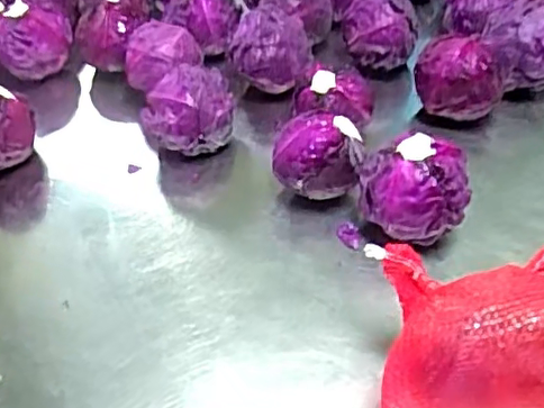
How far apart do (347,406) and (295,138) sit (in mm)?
287

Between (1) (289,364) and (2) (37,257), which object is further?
(2) (37,257)

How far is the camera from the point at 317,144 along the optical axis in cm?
71.0

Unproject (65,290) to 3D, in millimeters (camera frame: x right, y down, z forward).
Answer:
(-216, 91, 674)

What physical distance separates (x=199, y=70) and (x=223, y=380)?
0.382 metres

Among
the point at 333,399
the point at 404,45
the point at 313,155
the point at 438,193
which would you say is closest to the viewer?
the point at 333,399

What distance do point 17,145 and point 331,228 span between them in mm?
387

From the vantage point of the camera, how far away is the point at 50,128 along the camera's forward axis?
883mm

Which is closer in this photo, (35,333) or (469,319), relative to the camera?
(469,319)

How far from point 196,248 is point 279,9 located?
0.376 meters

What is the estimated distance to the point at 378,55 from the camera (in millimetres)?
922

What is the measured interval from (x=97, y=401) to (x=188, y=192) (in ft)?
0.973

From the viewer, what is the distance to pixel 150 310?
25.38 inches

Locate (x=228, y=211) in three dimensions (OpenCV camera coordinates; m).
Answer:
(-0.051, 0.009, 0.763)

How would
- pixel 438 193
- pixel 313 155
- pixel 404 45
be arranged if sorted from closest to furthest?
pixel 438 193 < pixel 313 155 < pixel 404 45

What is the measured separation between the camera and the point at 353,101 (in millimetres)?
784

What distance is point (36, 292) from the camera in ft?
2.243

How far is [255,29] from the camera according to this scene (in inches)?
33.67

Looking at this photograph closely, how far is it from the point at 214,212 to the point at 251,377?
23.3cm

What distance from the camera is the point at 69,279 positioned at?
0.682m

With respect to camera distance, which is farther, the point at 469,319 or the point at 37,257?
the point at 37,257

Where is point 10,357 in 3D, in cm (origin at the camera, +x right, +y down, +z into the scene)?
(-24.9, 14.7, 60.8)

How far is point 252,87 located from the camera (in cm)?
90.2
